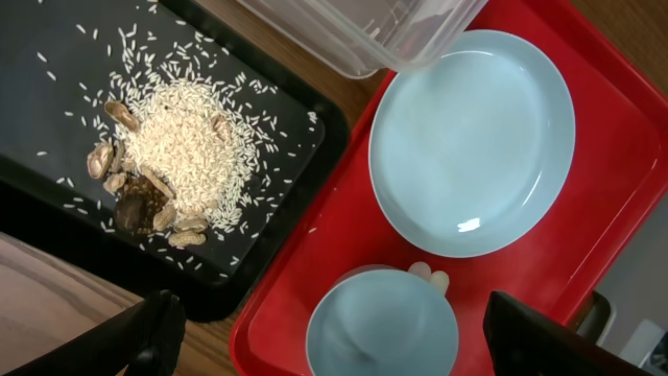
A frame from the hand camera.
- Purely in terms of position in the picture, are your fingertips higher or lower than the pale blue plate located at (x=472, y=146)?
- Lower.
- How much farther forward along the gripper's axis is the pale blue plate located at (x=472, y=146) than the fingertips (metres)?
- 0.211 m.
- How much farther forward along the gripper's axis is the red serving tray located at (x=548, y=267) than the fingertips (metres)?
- 0.202 m.
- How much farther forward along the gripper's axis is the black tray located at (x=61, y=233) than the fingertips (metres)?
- 0.130 m.
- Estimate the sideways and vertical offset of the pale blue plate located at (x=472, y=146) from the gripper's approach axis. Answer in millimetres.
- 121 mm right, 24 mm down.
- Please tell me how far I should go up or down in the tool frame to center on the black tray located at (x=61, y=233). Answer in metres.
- 0.061 m down.
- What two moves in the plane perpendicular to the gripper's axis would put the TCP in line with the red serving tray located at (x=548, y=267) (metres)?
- 0.218 m right, 0.150 m down.
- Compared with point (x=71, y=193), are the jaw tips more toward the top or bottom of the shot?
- Bottom.
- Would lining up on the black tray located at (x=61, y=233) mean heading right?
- No.
